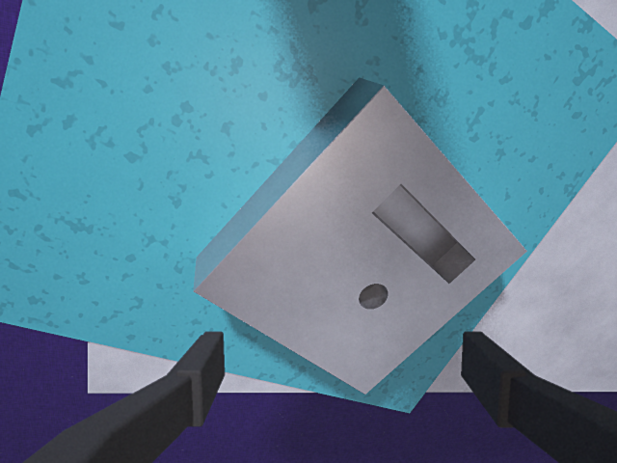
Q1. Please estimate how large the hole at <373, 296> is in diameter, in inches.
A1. 0.9

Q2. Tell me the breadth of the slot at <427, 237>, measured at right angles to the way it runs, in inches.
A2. 1.1

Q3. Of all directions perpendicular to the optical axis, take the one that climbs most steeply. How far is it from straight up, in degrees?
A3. 61

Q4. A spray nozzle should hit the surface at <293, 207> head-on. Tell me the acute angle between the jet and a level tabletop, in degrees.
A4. 90

